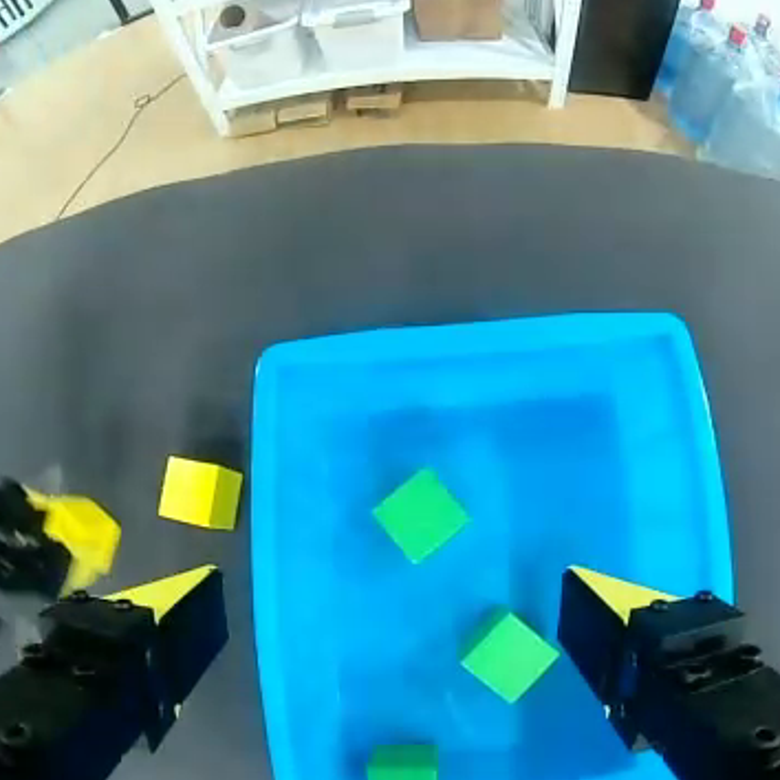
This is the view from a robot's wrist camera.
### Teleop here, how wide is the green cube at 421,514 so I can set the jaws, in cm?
Approx. 2.9 cm

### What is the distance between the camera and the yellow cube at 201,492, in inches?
Approx. 7.9 in

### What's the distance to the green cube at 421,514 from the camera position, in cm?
Approx. 18.2 cm

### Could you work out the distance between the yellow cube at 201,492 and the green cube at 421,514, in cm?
Approx. 10.4 cm

